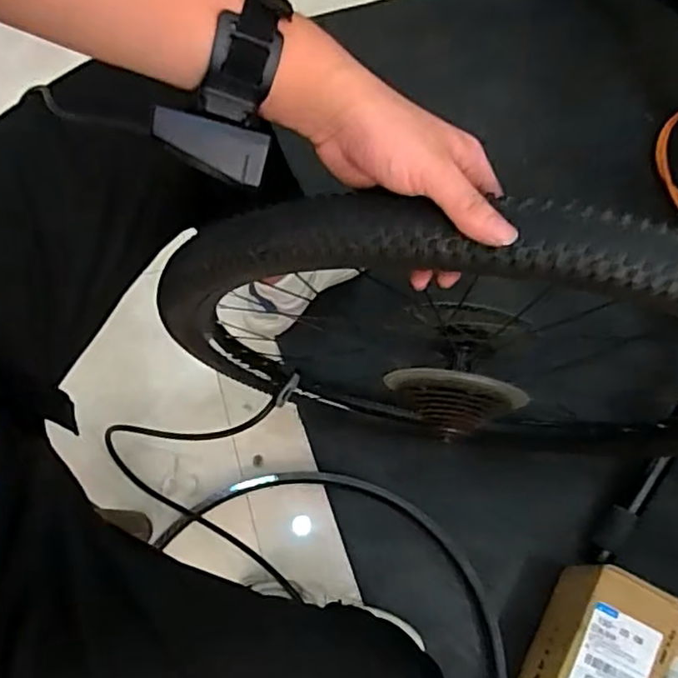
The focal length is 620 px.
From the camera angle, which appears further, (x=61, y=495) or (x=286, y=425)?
(x=286, y=425)

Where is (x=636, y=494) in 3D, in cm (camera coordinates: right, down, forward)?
(44.9, 24.3, 94.7)

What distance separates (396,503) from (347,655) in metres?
0.509

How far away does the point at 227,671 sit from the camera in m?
0.401

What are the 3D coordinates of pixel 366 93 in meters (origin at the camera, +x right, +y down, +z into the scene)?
(0.014, -0.128, 0.354)

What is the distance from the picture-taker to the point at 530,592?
3.019 ft

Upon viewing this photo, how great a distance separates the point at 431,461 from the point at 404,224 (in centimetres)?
62.5

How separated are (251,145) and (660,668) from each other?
839 mm

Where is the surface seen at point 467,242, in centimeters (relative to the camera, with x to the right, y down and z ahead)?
(7.6, -5.4, 38.7)

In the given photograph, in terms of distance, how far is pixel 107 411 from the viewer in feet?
3.173

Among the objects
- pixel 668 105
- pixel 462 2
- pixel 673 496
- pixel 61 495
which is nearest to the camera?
pixel 61 495

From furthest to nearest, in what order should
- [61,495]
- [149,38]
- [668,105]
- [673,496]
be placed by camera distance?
[668,105]
[673,496]
[61,495]
[149,38]

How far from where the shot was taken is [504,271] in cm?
39.3

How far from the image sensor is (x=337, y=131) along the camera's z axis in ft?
1.244

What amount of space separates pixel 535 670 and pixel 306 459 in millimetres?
442

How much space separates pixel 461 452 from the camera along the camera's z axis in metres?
0.958

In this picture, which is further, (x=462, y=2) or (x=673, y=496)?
(x=462, y=2)

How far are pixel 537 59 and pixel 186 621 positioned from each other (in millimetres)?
1297

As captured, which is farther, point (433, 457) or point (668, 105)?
point (668, 105)

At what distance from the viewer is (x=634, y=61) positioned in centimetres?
128.6

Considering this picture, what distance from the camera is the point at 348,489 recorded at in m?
0.943

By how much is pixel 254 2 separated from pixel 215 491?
2.418ft

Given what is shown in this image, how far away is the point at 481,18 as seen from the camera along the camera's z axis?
1375mm
